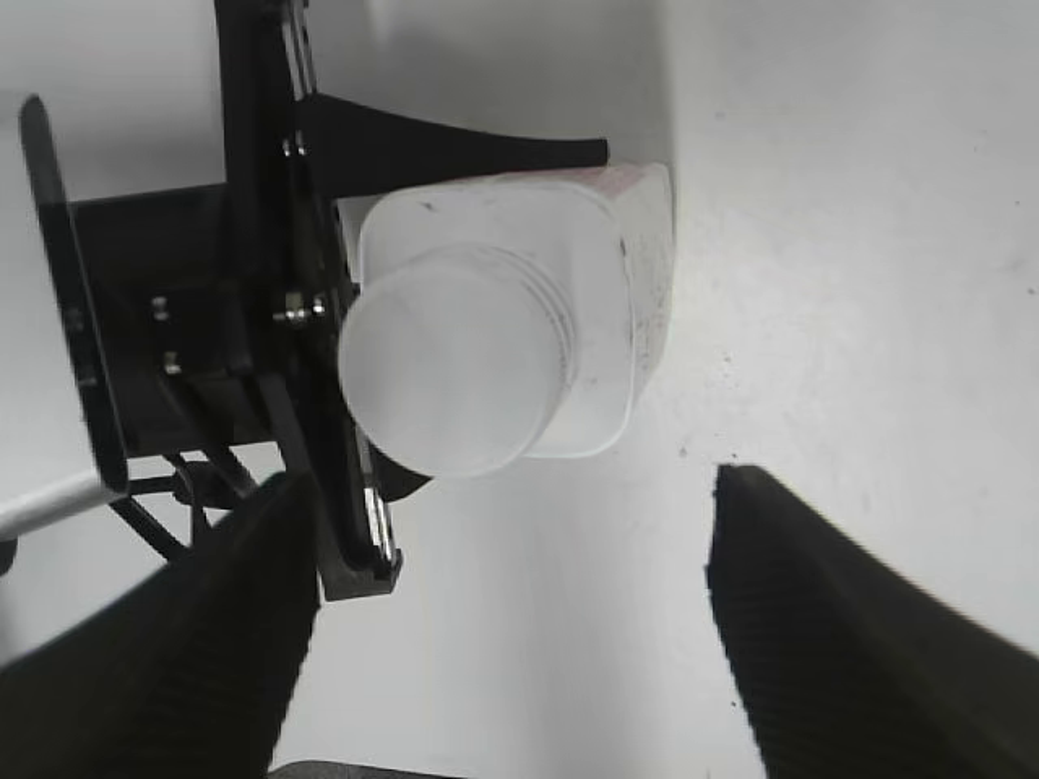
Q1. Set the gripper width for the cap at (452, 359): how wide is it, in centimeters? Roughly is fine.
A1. Around 4 centimeters across.

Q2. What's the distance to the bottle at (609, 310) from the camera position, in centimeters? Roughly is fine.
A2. It's about 16 centimeters away.

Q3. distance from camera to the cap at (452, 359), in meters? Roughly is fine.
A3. Approximately 0.14 meters.

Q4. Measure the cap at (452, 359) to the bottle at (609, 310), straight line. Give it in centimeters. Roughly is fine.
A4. Straight line: 4 centimeters.

